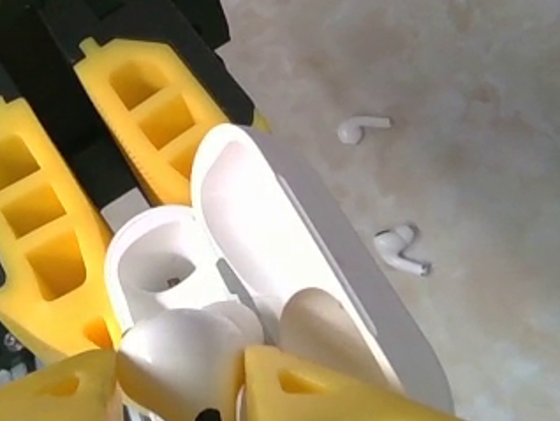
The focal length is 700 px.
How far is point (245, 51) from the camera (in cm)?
51.9
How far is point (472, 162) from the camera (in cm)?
39.7
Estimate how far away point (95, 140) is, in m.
0.18
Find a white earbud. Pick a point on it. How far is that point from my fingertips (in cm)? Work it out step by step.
Where the fingertips would meet: pixel (182, 385), depth ~ 9.3 cm
White earbud: pixel (391, 240), depth ~ 38.8 cm
Ahead = object depth - fingertip depth = 38.8 - 9.3 = 29.5 cm
Right of the fingertips ~ 11.9 cm
Down from the fingertips ~ 3.0 cm
Straight-line distance = sqrt(ahead**2 + right**2 + down**2) = sqrt(29.5**2 + 11.9**2 + 3.0**2) = 32.0 cm
